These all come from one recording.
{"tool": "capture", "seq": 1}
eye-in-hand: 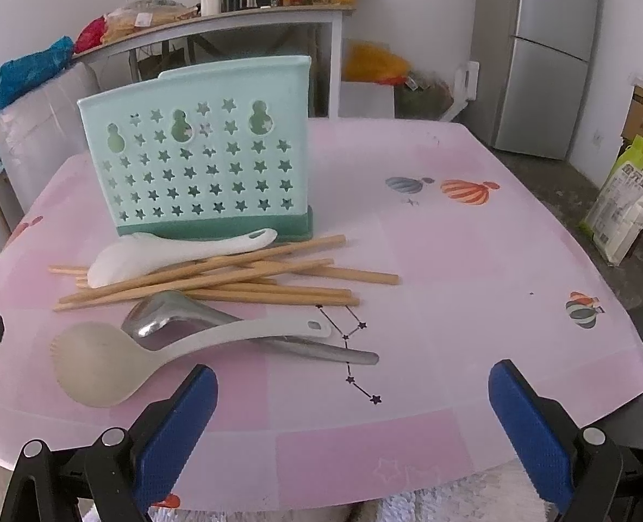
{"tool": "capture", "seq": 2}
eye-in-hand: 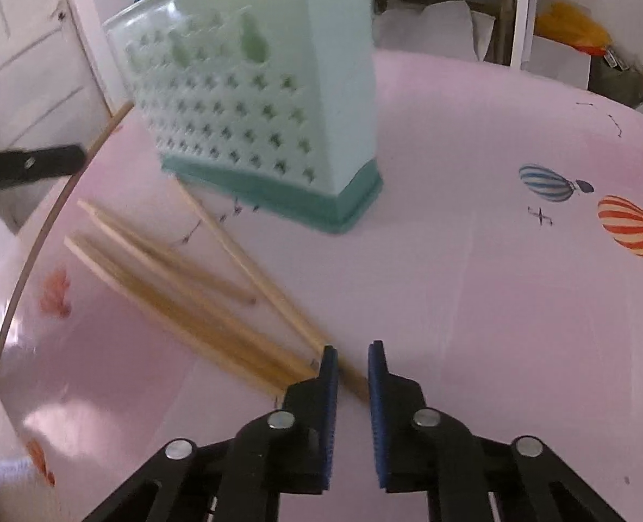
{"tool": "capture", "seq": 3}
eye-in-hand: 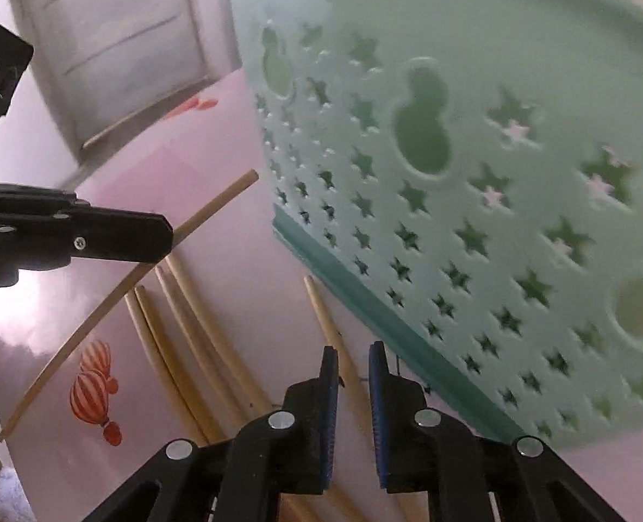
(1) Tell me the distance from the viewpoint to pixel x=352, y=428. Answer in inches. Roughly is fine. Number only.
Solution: 5
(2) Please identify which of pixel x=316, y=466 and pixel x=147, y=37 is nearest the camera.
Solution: pixel x=316, y=466
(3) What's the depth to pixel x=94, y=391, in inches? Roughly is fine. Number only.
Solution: 6
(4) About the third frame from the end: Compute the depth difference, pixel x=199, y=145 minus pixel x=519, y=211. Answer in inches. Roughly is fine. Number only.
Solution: -4
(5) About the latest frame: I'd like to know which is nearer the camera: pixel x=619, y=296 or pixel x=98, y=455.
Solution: pixel x=619, y=296
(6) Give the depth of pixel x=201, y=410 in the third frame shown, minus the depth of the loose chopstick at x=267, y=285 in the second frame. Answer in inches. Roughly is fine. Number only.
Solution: -1
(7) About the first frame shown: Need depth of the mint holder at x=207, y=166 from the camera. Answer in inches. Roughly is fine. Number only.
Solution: 10
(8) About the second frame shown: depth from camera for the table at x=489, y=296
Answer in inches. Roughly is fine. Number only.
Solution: 6
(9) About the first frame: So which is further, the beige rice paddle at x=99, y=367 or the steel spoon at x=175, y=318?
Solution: steel spoon
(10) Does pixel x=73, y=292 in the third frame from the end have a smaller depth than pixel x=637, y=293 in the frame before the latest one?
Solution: nope
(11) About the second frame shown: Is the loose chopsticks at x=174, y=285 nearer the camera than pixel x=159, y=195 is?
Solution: yep
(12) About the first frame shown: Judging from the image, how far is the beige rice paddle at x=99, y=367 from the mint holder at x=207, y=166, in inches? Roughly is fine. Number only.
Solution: 7
